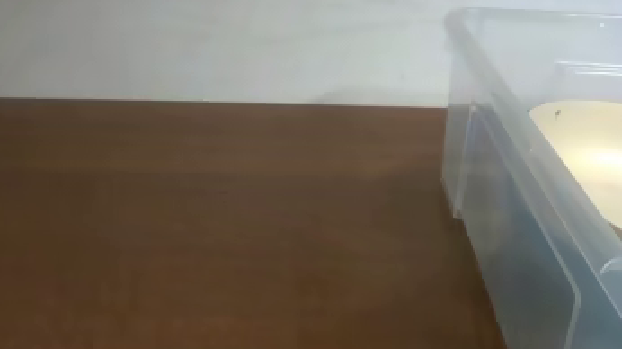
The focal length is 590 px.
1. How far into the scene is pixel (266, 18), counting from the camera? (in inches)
The depth is 23.3in.
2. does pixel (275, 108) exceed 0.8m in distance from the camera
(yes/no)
No
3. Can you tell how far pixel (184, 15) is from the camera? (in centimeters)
It's about 58.5cm away.
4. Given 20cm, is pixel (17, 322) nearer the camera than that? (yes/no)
No
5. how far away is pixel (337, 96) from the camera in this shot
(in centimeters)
Pixel (337, 96) sits about 63.6cm away.
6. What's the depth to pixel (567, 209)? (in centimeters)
It's roughly 23.0cm from the lens.
